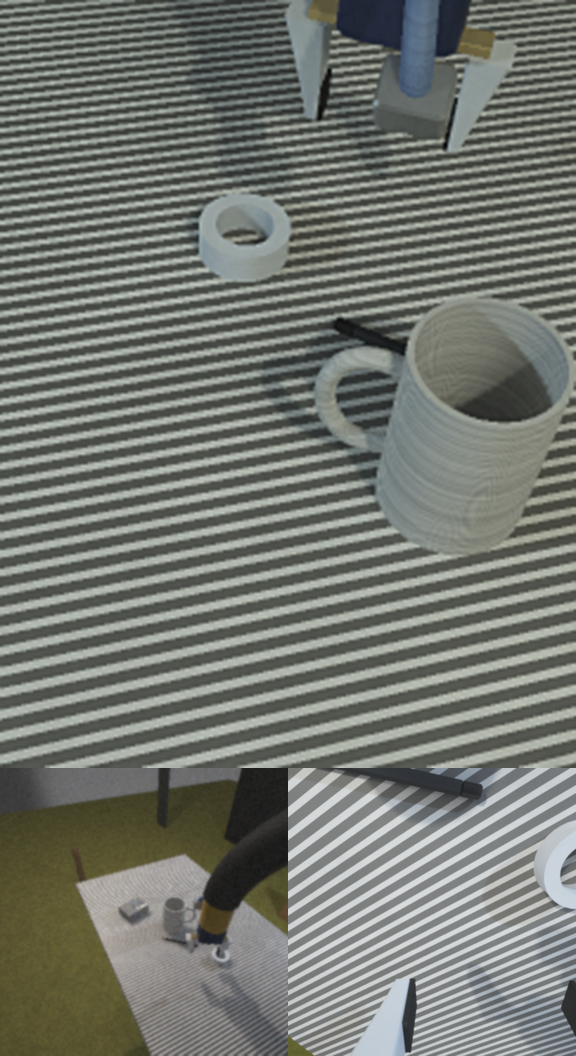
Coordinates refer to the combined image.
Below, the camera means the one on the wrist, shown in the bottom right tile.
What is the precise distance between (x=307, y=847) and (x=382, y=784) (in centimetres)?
6.3

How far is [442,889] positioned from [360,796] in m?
0.075

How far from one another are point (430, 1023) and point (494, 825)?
18.3cm

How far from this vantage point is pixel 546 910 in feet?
0.548

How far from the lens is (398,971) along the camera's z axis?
0.655 ft

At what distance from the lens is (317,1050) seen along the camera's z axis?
0.837 ft

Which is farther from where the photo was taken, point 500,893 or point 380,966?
point 380,966

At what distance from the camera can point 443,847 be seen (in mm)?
151

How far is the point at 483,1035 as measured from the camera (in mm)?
232

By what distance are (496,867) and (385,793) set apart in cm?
8.1

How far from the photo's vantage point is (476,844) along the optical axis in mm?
149

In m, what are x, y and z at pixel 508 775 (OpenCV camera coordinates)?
(0.042, -0.075, 0.131)

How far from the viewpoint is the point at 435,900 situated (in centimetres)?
16.8

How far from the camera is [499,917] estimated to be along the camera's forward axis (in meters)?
0.172

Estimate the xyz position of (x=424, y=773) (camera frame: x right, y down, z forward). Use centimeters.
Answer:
(-0.4, -7.4, 12.8)
